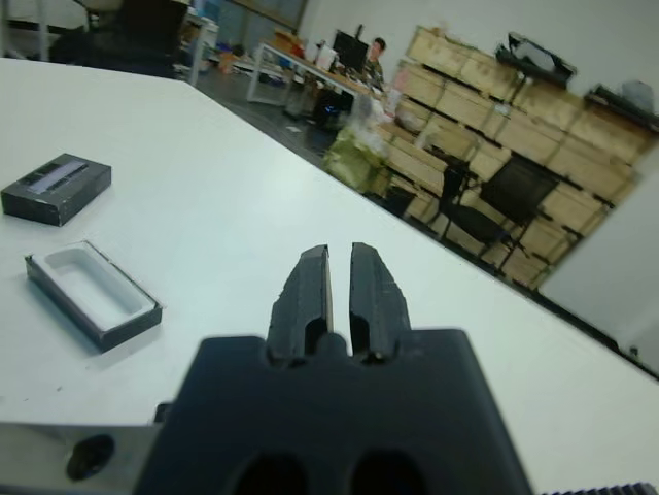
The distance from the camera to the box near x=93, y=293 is 25.7 cm.
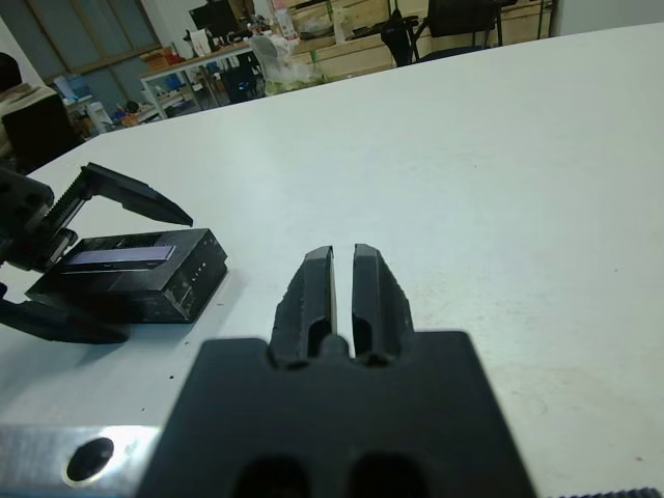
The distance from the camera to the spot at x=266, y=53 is 234.5 cm.
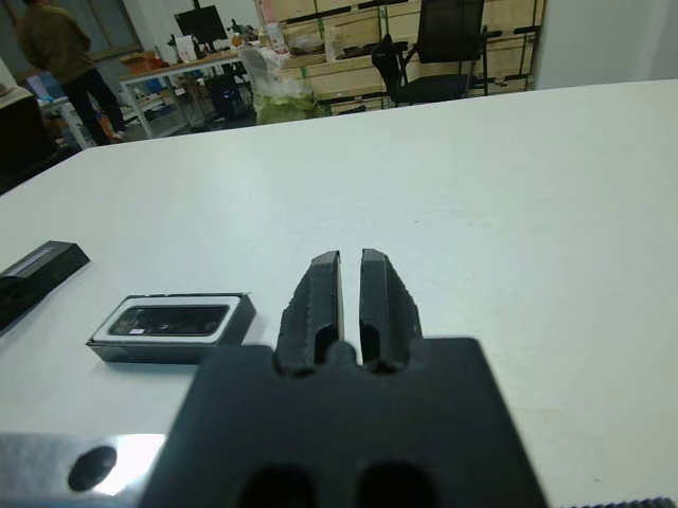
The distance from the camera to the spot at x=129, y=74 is 336.0 cm.
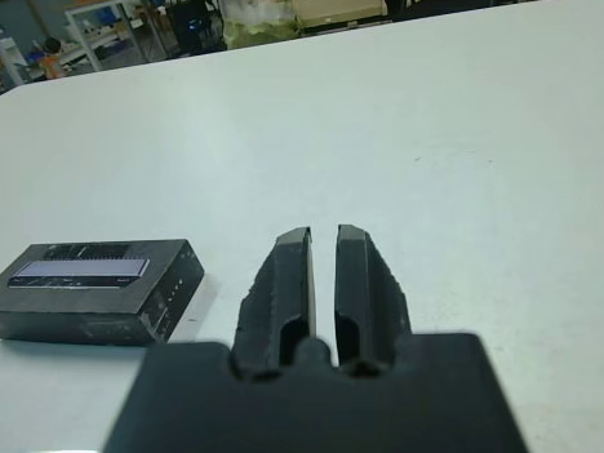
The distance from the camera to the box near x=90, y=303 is 19.3 cm.
